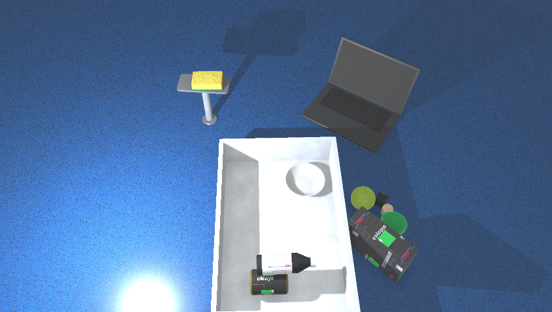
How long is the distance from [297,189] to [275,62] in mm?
652

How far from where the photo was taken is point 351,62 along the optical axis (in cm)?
178.1

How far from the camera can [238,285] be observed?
4.511 ft

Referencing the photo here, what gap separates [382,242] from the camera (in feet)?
4.294

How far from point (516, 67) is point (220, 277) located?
1530 mm

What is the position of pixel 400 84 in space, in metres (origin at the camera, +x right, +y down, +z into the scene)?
(0.469, -0.270, 1.720)

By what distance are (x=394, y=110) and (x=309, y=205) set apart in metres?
0.544

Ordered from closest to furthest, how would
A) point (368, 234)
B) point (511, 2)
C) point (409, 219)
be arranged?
1. point (368, 234)
2. point (409, 219)
3. point (511, 2)

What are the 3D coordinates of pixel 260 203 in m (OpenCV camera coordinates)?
(-0.054, 0.162, 1.542)

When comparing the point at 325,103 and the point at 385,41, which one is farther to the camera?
the point at 385,41

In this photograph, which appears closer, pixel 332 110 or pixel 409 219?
pixel 409 219

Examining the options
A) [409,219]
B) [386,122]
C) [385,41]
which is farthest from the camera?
[385,41]

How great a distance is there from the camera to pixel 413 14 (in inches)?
84.99

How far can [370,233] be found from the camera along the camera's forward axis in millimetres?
1325

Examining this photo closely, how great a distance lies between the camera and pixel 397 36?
2066mm

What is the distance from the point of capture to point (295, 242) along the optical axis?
146.0 cm

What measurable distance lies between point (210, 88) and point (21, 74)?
2.962 ft

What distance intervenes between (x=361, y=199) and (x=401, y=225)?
0.492 ft

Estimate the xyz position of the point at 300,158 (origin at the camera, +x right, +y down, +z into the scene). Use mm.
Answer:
(88, 11, 1644)

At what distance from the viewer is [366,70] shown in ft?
5.792

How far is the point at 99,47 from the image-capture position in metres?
1.998

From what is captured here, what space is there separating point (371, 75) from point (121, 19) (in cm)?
119.1

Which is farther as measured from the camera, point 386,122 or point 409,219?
point 386,122
